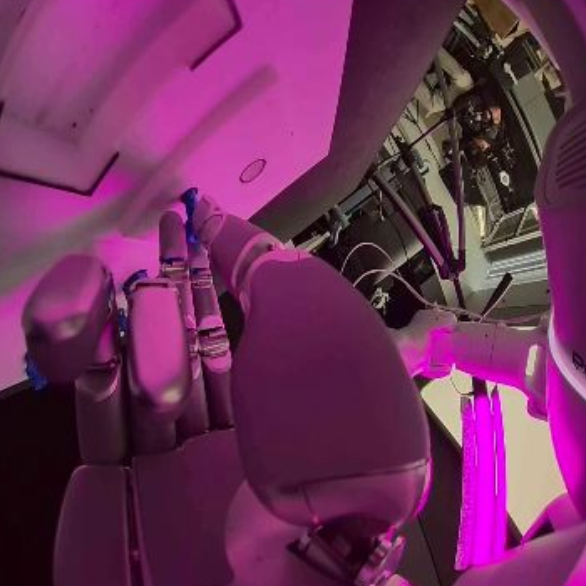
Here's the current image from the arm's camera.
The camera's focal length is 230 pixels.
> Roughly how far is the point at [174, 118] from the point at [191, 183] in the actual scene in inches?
1.7 inches.
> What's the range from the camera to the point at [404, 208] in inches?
22.7 inches.
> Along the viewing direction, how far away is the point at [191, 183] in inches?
4.6 inches.
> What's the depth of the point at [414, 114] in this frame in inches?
83.9 inches.
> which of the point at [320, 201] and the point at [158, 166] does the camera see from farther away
The point at [320, 201].
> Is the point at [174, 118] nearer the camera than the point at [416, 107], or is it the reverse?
The point at [174, 118].
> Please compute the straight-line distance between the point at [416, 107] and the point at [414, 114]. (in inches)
2.7 inches.
